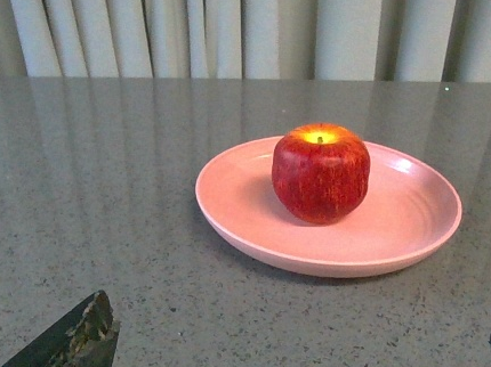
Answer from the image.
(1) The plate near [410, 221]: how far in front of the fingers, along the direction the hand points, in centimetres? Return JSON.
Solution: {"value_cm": 21}
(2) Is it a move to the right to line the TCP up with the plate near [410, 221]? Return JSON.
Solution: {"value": true}
